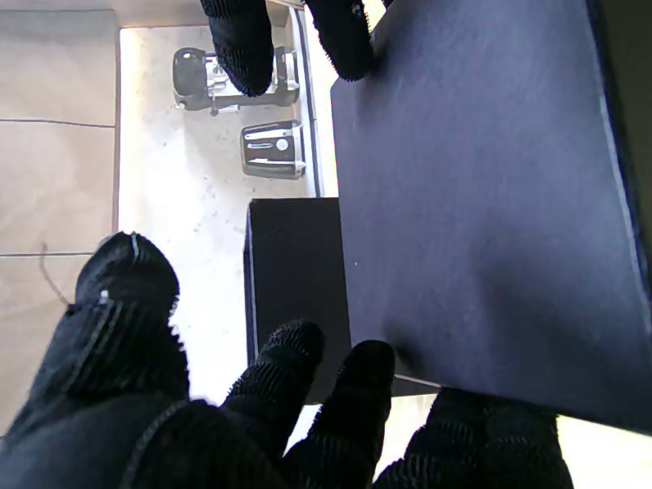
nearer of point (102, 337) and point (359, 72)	point (102, 337)
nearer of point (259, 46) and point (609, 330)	point (609, 330)
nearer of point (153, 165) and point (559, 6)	point (559, 6)
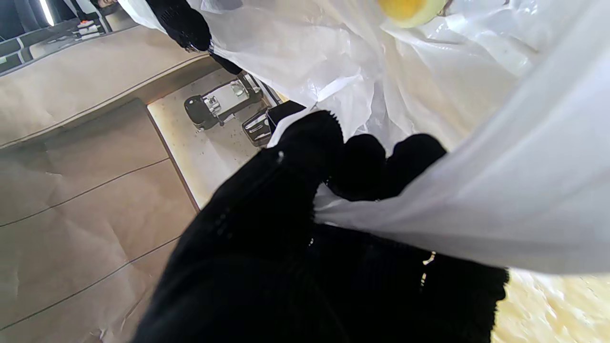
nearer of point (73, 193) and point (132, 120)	point (73, 193)
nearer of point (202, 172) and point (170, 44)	point (202, 172)
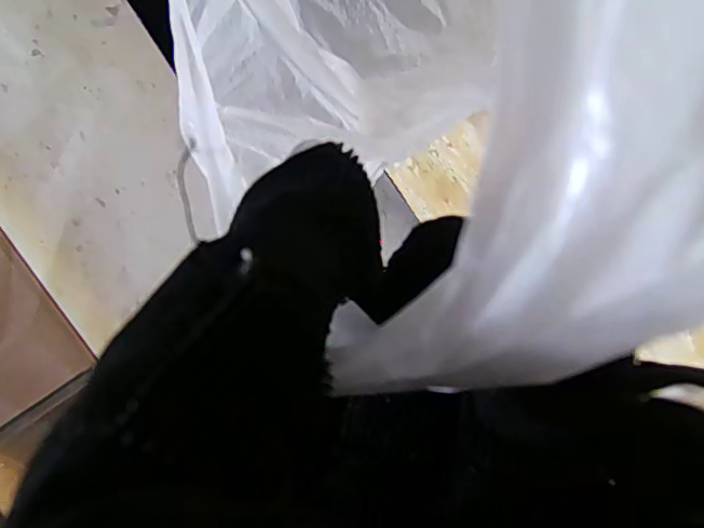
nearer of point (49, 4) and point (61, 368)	point (61, 368)
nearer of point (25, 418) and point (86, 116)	point (25, 418)
